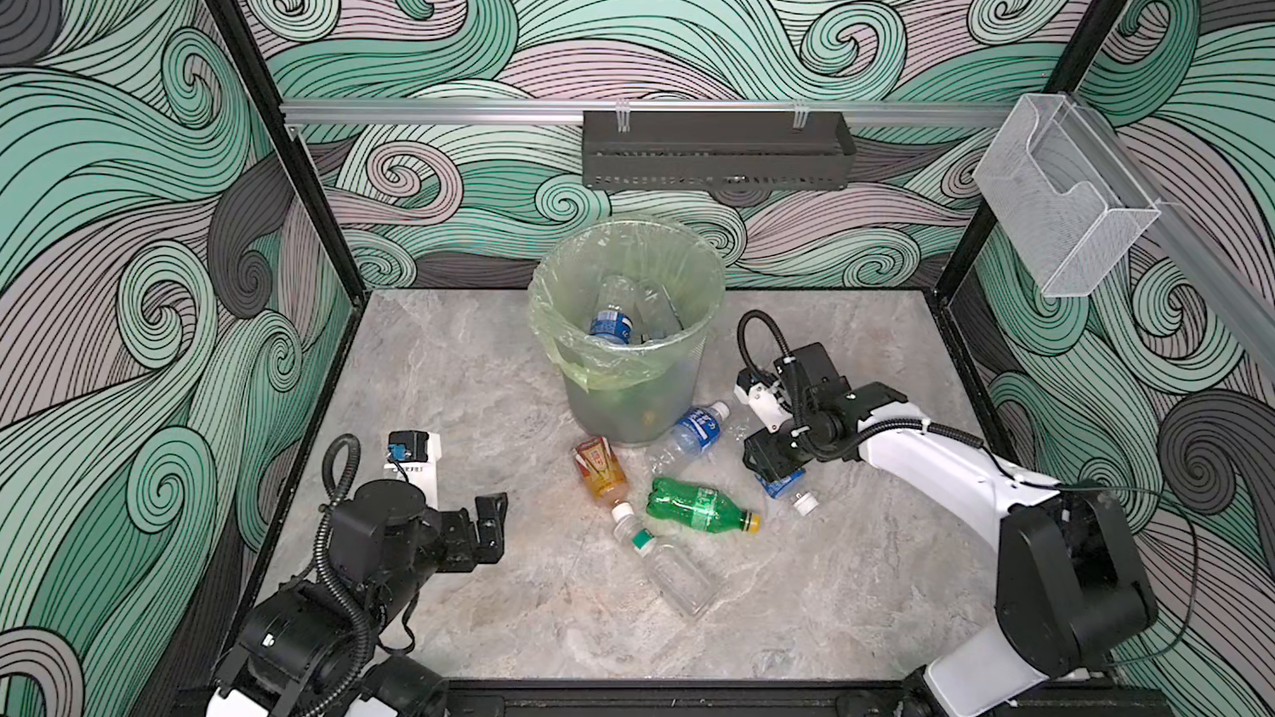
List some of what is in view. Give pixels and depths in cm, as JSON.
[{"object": "orange juice bottle", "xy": [606, 476], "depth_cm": 91.3}, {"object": "clear empty bottle white cap", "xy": [673, 572], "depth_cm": 88.3}]
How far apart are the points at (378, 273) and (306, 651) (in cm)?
91.7
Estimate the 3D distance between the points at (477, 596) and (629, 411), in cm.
33.6
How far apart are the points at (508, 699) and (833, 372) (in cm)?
57.3
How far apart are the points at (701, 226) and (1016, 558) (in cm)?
81.4
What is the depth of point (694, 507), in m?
0.879
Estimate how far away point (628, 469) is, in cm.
98.2
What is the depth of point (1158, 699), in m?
0.774
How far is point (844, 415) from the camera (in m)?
0.640
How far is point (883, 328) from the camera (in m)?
1.181
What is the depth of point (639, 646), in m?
0.815
